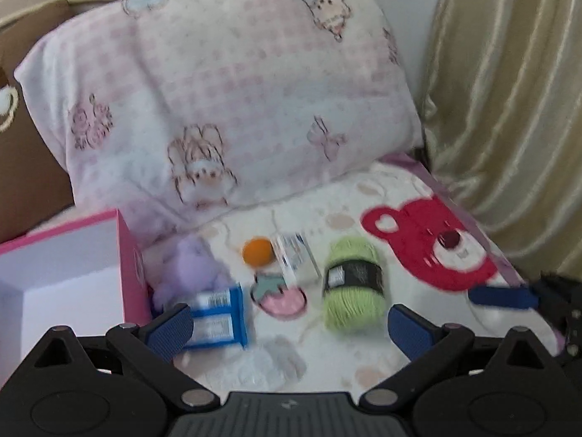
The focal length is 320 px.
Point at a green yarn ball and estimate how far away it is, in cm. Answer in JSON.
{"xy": [353, 293], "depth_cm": 34.9}
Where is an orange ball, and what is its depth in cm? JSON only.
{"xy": [257, 251], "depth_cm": 42.8}
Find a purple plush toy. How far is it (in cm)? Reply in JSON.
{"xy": [192, 268], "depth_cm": 39.6}
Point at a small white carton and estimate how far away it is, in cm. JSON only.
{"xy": [296, 256], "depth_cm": 43.1}
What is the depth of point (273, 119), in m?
0.493
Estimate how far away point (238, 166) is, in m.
0.492
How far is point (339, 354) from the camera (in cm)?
36.2
